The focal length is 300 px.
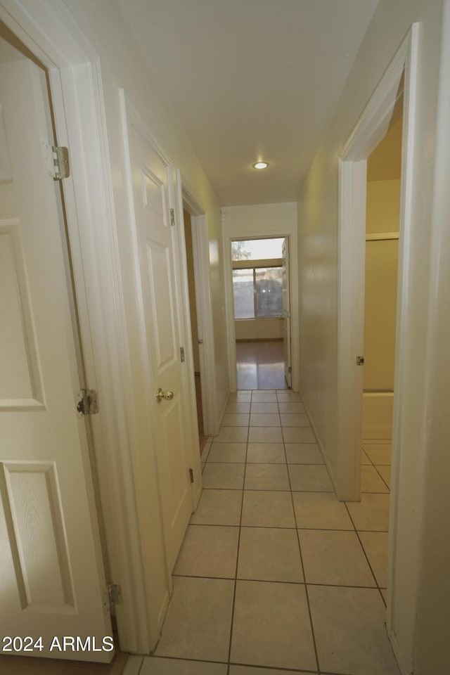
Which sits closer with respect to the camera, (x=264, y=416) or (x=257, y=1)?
(x=257, y=1)

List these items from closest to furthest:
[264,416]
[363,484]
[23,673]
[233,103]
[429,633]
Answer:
[429,633], [23,673], [233,103], [363,484], [264,416]

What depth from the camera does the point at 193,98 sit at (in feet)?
5.49

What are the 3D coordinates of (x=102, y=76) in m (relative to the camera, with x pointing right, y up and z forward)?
(-0.39, 0.82, 0.96)

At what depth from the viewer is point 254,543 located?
5.52ft

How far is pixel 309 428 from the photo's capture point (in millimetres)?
2994

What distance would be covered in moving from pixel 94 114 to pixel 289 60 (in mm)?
1087

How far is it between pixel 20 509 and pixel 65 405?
451mm

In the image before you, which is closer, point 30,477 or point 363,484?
point 30,477

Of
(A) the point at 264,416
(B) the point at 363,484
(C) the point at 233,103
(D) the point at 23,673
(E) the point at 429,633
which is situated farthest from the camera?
(A) the point at 264,416

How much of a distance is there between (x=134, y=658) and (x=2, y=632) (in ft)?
1.70

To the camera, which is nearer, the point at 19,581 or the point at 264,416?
the point at 19,581

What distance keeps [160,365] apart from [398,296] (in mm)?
1033

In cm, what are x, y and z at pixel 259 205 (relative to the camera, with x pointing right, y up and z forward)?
(43, 167, 386)

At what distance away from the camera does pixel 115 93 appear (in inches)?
41.8

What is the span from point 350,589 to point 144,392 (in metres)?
1.32

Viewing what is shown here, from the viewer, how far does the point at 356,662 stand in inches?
44.4

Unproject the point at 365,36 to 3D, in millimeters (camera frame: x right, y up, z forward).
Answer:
(599, 1276, 1292)

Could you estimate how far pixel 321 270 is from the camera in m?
2.37

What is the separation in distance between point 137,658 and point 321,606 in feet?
2.56

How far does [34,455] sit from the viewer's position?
103 cm

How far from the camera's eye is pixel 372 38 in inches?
48.3

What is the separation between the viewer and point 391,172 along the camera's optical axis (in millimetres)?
2594
